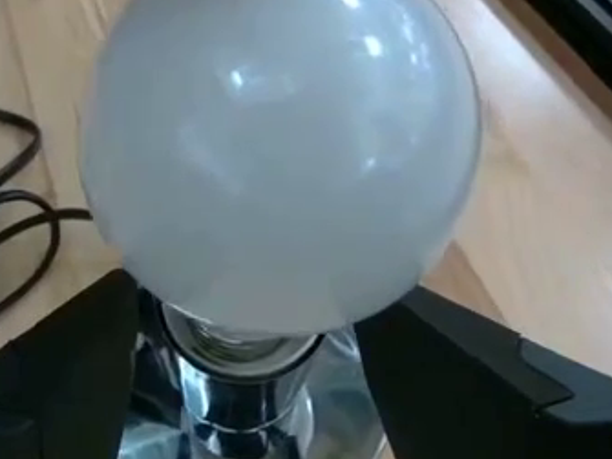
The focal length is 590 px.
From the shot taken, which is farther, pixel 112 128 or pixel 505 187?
pixel 505 187

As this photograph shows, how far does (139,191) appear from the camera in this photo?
0.233ft

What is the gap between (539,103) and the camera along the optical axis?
0.275m

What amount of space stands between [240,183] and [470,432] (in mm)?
41

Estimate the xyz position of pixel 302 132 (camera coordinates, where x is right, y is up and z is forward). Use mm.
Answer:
(-1, 11, 68)

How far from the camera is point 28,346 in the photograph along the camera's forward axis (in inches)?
2.73

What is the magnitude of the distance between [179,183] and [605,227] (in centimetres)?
21.9

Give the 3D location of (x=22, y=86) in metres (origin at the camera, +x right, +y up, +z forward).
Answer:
(-0.129, 0.065, 0.252)

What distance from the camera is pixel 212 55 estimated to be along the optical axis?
2.72 inches

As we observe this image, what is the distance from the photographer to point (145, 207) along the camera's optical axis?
71 mm

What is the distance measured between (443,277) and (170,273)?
16.9 centimetres

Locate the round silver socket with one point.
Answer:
(254, 425)

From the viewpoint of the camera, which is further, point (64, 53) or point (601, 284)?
point (64, 53)

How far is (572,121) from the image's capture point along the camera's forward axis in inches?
10.69

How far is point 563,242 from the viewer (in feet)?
0.793

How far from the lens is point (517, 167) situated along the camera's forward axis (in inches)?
10.11

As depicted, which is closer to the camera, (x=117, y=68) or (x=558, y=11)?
(x=117, y=68)

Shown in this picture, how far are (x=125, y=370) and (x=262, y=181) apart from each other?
0.140 ft
